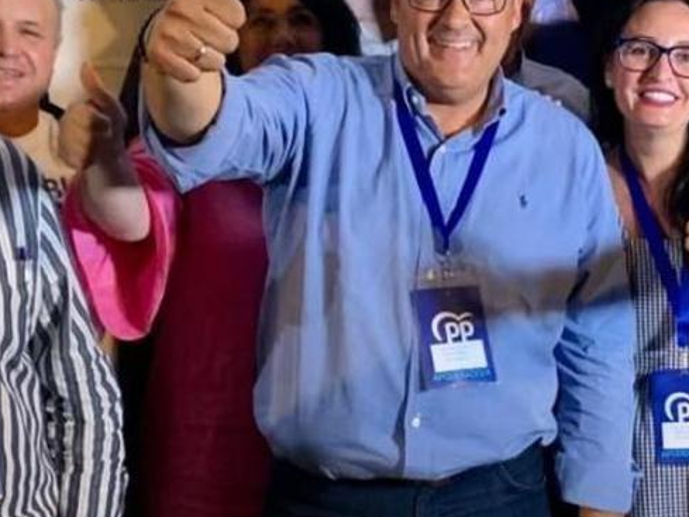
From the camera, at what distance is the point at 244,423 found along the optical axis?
7.00 ft

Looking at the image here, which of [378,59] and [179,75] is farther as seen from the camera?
[378,59]

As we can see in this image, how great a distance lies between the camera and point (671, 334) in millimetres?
1976

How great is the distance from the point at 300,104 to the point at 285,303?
11.6 inches

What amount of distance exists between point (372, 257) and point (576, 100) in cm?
70

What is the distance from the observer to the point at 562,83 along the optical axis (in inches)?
93.6

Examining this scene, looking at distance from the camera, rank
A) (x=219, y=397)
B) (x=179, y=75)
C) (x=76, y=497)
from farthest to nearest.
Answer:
(x=219, y=397) → (x=76, y=497) → (x=179, y=75)

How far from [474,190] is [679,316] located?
41 cm

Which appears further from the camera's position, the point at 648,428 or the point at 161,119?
the point at 648,428

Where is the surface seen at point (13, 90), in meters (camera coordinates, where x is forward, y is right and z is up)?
(2.15, -0.55, 0.28)

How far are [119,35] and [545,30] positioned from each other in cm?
88

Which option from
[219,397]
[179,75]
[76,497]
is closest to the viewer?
[179,75]

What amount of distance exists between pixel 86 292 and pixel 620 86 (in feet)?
2.99

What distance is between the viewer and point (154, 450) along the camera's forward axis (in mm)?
2238

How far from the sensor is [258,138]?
5.72ft

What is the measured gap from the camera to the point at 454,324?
1.80 metres

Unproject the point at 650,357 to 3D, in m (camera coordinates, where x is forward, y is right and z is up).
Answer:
(1.99, 0.50, -0.16)

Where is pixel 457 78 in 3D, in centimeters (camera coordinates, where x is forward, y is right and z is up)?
(180, 17, 26)

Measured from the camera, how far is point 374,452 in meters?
1.79

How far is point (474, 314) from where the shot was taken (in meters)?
1.81

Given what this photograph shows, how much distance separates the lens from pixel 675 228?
198 cm

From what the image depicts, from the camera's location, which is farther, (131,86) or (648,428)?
(131,86)

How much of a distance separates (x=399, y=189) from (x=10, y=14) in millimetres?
778
